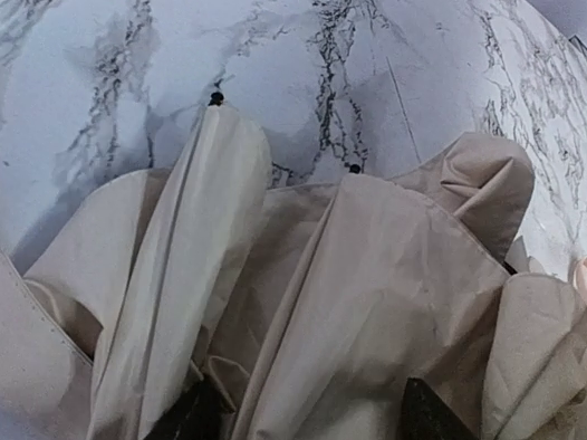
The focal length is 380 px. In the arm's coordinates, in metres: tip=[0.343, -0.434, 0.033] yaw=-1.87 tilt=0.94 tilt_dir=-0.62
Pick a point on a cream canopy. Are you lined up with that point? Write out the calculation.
Cream canopy: at (366, 264)
Going straight down, the gripper lands at: (309, 400)
Offset right in the picture ~ 0.010 m
Offset up in the picture ~ 0.036 m
Picture right, in the arm's axes = (cos(yaw), sin(yaw)) = (cos(-1.87), sin(-1.87)) = (-0.295, -0.956)
Picture up, in the arm's axes = (-sin(yaw), cos(yaw)) = (0.956, -0.295)
Move = offset right * picture right + offset up * picture up = 0.010 * (-0.295, -0.956) + 0.036 * (0.956, -0.295) = (0.031, -0.020) m
New position = tip + move = (0.343, -0.434) + (0.031, -0.020) = (0.374, -0.454) m
Length of the move = sqrt(0.031**2 + (-0.020)**2) = 0.037 m
Lined up (within 0.02 m)? 0.037 >= 0.02, so no
